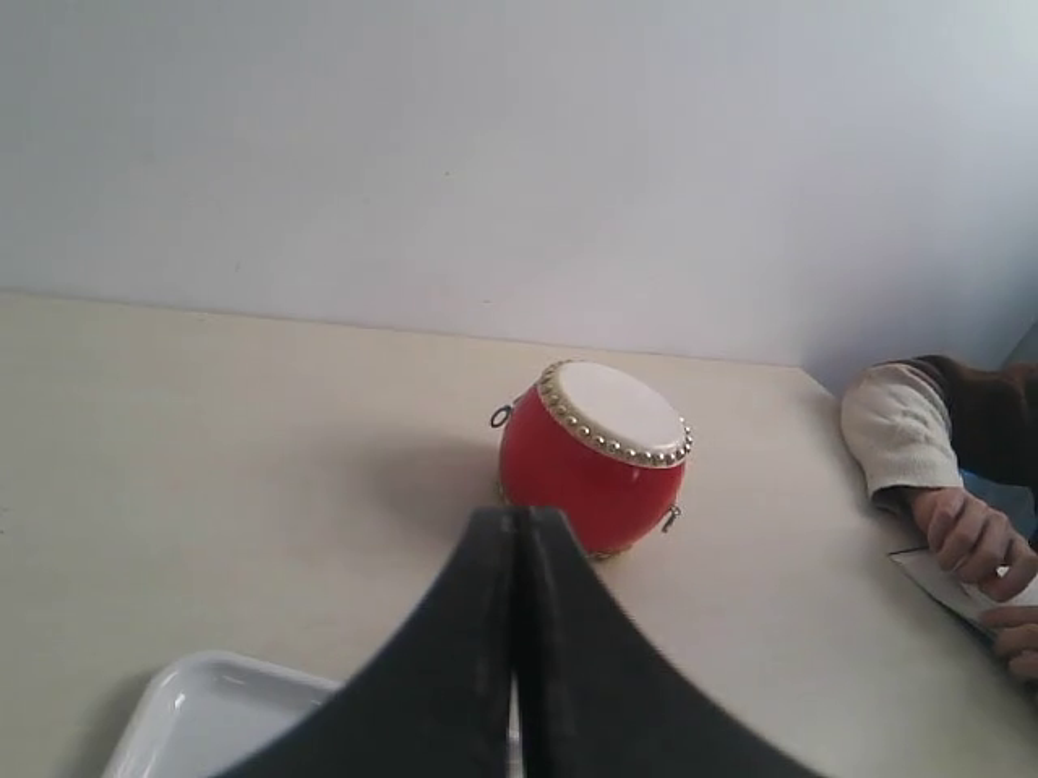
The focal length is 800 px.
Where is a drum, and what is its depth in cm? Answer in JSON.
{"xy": [592, 454], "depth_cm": 53.4}
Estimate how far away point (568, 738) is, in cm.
6.4
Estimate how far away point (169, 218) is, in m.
0.609
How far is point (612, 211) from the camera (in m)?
0.776
